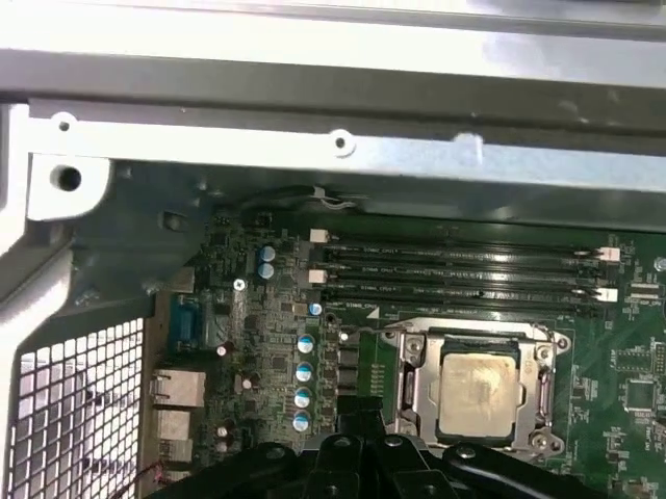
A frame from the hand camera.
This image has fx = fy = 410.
**Estimate the distance between the camera and the metal cover seen at [531, 395]. I need it in millimetres. No need to be exact. Tell me briefly.**
That's 215mm.

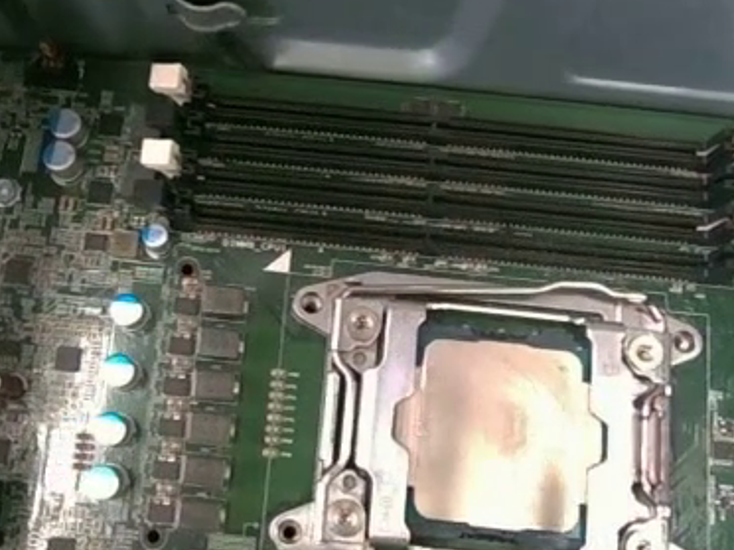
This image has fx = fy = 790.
**Estimate the distance between the camera and the silvery cpu cover seen at [369, 401]. I need it in millimetres. No need to be exact. Tell me briefly.**
That's 187mm.

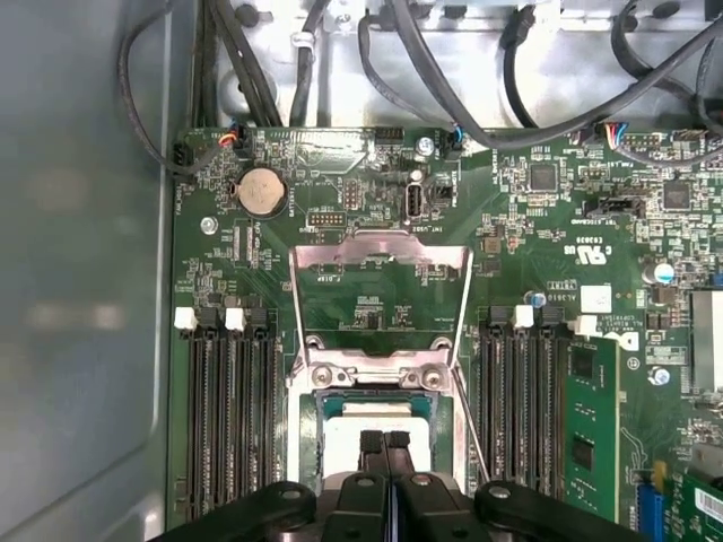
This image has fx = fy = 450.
**Estimate the distance between the camera and the cpu cover seen at [377, 241]. I need it in millimetres. No need to be exact. Tell me briefly.**
That's 193mm.

